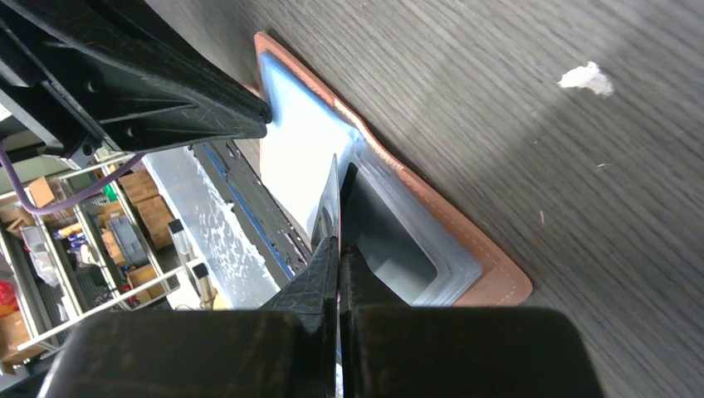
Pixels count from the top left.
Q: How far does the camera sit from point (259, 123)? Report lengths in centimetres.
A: 18.2 centimetres
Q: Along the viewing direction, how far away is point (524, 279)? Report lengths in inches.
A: 4.2 inches
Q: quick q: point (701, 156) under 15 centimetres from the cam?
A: Yes
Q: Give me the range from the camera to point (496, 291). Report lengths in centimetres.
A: 11.6 centimetres
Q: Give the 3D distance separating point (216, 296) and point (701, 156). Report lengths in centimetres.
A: 87.5 centimetres
